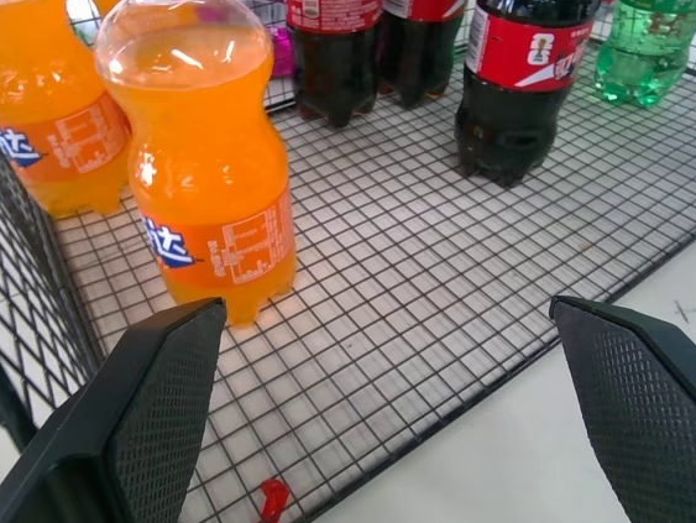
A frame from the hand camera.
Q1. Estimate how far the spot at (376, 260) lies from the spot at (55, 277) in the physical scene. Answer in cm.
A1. Around 16.7 centimetres, point to point.

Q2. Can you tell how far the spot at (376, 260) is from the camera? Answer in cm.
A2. Maybe 26.3 centimetres.

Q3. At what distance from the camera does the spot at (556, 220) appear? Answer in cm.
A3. Roughly 28.6 centimetres from the viewpoint.

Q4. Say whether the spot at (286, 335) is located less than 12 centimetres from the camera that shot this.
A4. no

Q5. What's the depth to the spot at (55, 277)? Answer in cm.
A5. The depth is 24.8 centimetres.

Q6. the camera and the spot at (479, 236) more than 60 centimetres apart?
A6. no

